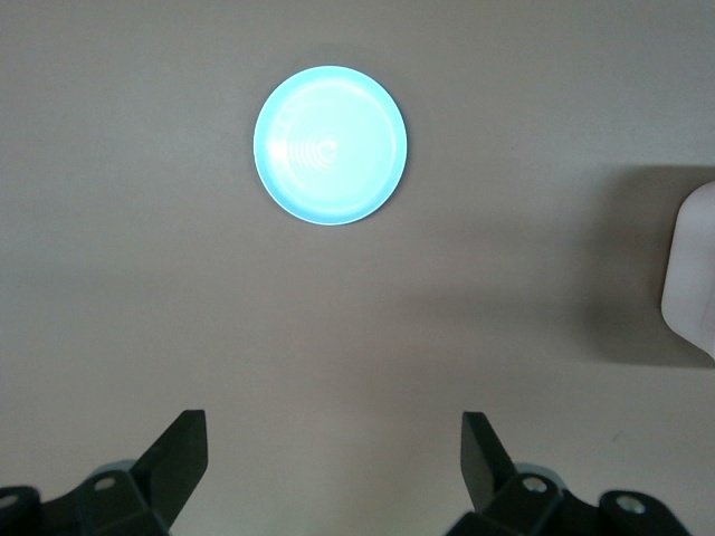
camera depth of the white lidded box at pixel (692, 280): 48.6 centimetres
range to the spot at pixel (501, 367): 58.6 centimetres
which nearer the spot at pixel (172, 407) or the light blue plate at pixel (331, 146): the light blue plate at pixel (331, 146)
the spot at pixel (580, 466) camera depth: 61.0 centimetres
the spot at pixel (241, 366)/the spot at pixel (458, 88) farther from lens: the spot at pixel (241, 366)
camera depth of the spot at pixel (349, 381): 60.0 centimetres
